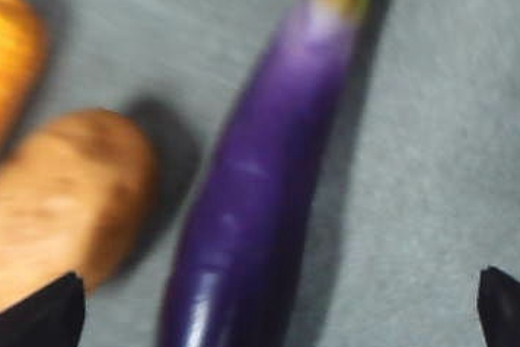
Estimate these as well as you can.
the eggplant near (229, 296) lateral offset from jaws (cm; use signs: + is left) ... 1.8
